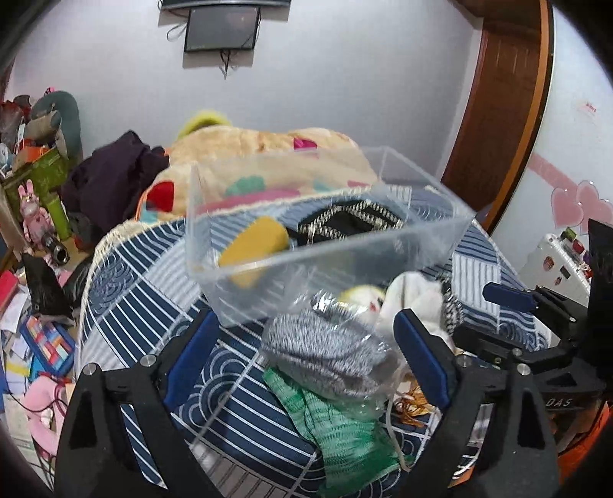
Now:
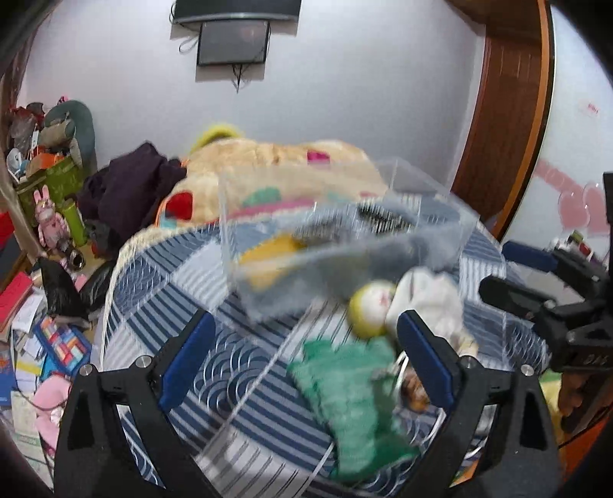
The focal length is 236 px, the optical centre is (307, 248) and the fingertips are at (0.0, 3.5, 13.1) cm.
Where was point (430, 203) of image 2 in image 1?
[421, 195]
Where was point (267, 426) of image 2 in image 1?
[243, 437]
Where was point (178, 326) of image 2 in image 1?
[151, 328]
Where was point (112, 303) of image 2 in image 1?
[86, 303]
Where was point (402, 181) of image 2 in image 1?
[391, 171]
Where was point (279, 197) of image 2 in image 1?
[262, 186]
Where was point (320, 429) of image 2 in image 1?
[302, 439]
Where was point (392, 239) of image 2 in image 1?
[379, 235]
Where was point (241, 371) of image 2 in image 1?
[214, 380]
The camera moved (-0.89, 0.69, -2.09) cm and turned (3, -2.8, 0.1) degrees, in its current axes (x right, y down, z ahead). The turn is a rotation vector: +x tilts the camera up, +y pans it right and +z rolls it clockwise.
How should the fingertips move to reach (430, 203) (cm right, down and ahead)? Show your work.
Same point in image 1: (421, 195)
Lens distortion: too large to triangulate
Depth ~ 27.2 cm
Right of the camera ~ 16.0 cm
Down from the camera ~ -5.7 cm
From the fingertips = (right, down, depth) - fingertips = (16.0, -5.7, 27.2) - (0.0, 3.5, 13.1) = (16.0, -9.2, 14.1) cm
Would the fingertips close on that exact spot? no
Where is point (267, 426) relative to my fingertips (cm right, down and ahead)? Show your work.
Same point in image 1: (243, 437)
Lens distortion: too large to triangulate
Depth ~ 13.3 cm
Right of the camera ~ -2.8 cm
Down from the camera ~ 12.9 cm
From the fingertips = (right, down, depth) - fingertips = (-2.8, 12.9, 13.3) - (0.0, 3.5, 13.1) = (-2.8, 9.4, 0.2) cm
Would the fingertips close on that exact spot? no
